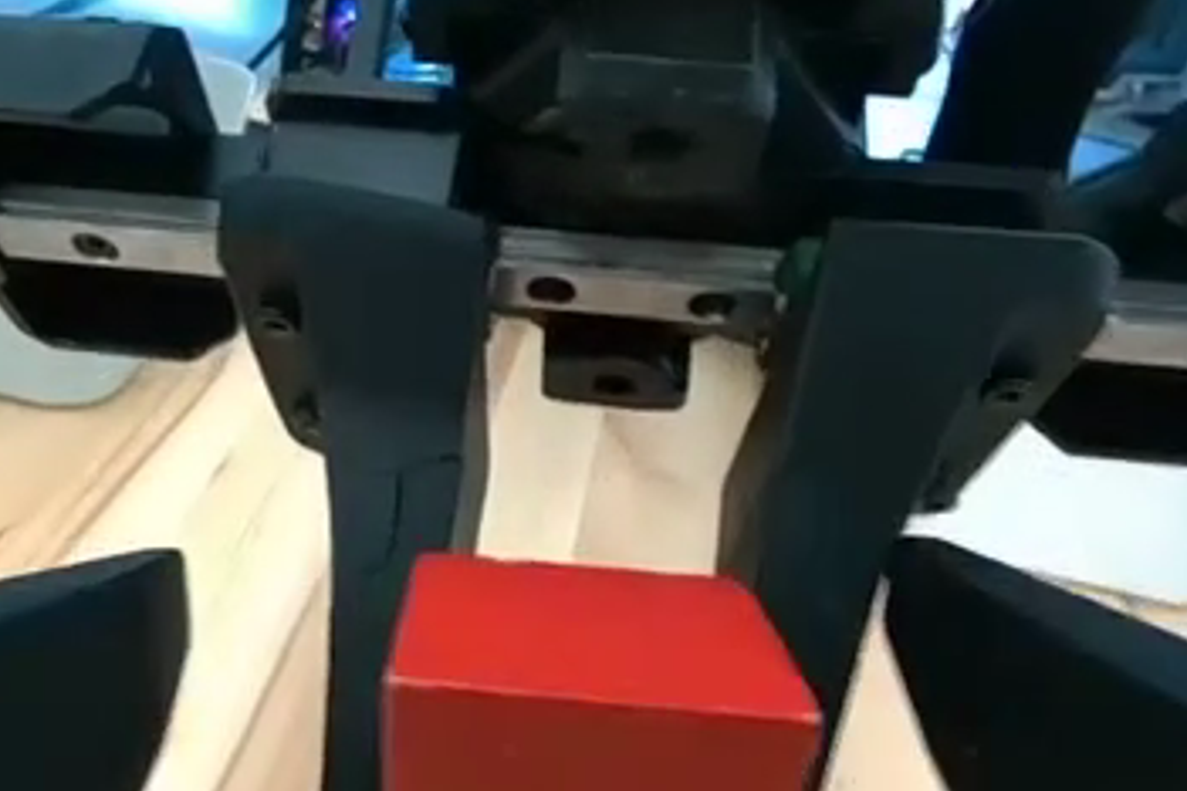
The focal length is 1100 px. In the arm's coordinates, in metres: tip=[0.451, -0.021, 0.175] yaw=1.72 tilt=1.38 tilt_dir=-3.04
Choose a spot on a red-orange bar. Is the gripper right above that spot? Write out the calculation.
Red-orange bar: pixel (600, 701)
Spot straight below the gripper: below the image
Offset right in the image ≈ -0.001 m
Offset up in the image ≈ -0.029 m, ignoring height (the point only appears above the landing spot because of the viewpoint)
Image right, in the arm's axes = (cos(yaw), sin(yaw)) = (cos(1.72), sin(1.72)) = (-0.149, 0.989)
Image up, in the arm's axes = (-sin(yaw), cos(yaw)) = (-0.989, -0.149)
Move = offset right × image right + offset up × image up = -0.001 × (-0.149, 0.989) + (-0.029) × (-0.989, -0.149) = (0.029, 0.003) m
Goal = tip + move = (0.451, -0.021) + (0.029, 0.003) = (0.480, -0.018) m
Distance to move = √(0.029² + 0.003²) = 0.029 m
Lined up (within 0.02 m)? 0.029 ≥ 0.02, so no
